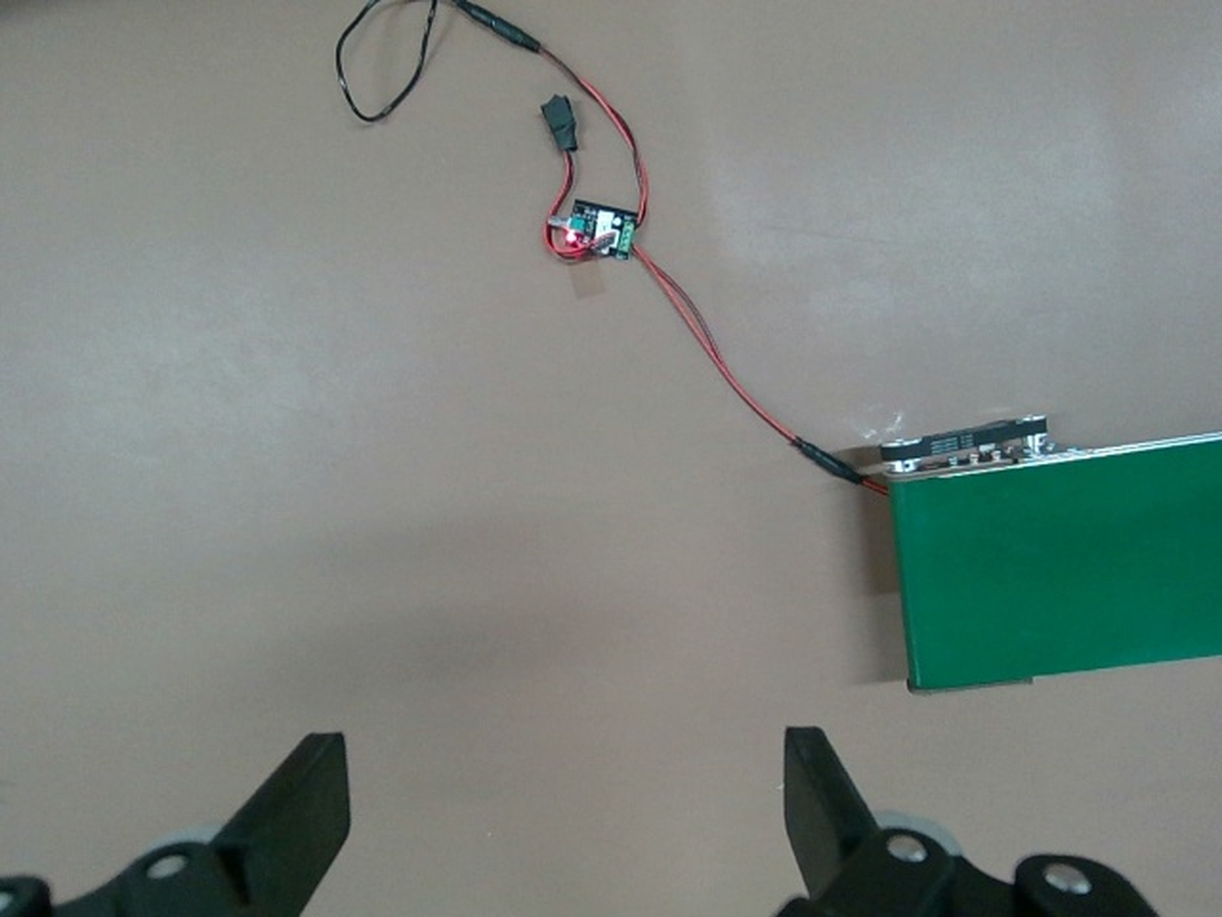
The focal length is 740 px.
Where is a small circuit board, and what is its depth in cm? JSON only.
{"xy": [600, 224], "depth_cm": 54.7}
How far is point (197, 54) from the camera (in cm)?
56.1
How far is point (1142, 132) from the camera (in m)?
0.523
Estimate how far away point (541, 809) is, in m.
0.620
